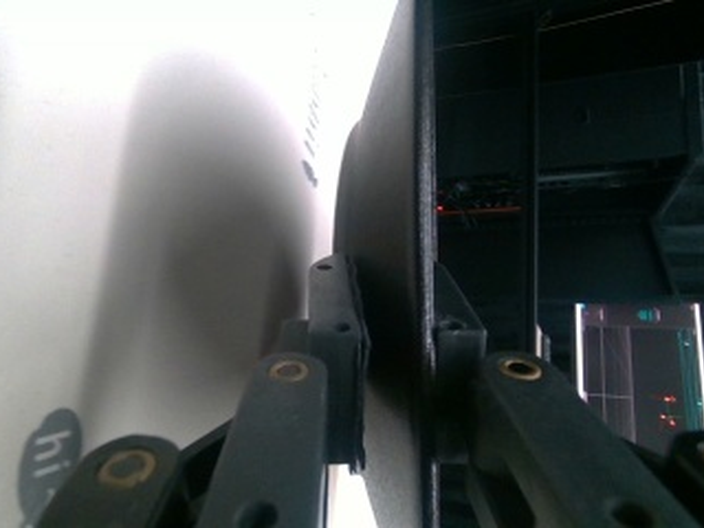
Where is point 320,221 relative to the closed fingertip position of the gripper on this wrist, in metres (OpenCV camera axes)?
(-0.023, -0.032, 0.172)

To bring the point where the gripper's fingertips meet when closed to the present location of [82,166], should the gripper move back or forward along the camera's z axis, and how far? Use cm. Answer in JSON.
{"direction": "forward", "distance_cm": 2.9}

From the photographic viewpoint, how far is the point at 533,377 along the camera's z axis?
7.0 centimetres

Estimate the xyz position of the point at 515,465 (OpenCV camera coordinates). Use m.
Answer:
(0.020, 0.024, 0.058)

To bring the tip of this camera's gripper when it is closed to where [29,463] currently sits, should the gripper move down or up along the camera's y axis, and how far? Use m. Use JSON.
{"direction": "down", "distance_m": 0.048}

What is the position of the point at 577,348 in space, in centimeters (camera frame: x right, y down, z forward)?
(71.5, 27.0, 154.7)

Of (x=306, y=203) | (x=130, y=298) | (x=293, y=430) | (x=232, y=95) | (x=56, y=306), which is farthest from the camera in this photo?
(x=306, y=203)

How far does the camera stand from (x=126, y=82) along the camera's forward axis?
6.16 inches

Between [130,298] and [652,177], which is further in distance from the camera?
[652,177]

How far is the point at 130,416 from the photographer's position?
15.7cm

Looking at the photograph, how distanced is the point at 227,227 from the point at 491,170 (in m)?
1.474

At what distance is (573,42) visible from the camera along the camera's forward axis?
50.22 inches

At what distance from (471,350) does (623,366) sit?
1.660 m

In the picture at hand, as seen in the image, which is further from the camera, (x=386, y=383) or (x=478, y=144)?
(x=478, y=144)

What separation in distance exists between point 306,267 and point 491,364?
0.203 meters

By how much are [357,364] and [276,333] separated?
0.545 feet

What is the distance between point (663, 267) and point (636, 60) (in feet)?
2.213

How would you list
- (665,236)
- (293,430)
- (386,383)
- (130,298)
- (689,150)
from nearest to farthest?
(293,430), (386,383), (130,298), (689,150), (665,236)

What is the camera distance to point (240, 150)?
0.215 meters

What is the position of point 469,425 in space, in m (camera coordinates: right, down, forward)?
(0.018, 0.025, 0.075)

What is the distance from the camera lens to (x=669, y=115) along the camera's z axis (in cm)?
133.8

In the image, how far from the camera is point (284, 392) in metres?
0.066

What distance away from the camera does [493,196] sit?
6.222ft

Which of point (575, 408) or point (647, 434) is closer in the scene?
point (575, 408)

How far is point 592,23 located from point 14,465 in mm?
1463

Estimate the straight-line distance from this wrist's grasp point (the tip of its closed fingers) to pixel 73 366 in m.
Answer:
0.094

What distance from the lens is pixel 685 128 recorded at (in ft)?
4.350
